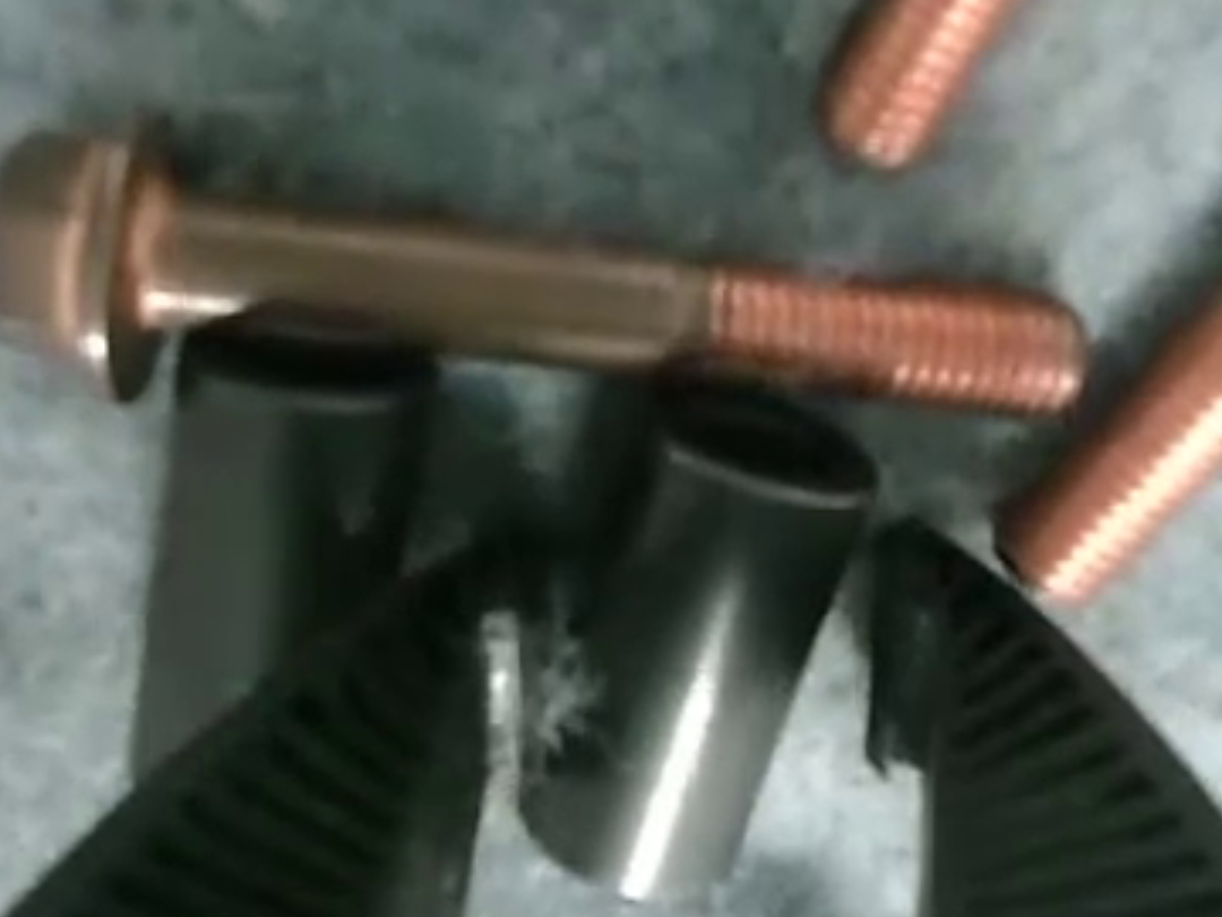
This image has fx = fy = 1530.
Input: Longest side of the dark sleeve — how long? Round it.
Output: approximately 4 centimeters
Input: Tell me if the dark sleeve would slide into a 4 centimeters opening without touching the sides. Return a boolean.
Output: true
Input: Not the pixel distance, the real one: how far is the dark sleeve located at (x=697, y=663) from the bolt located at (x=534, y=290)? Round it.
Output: approximately 3 centimeters
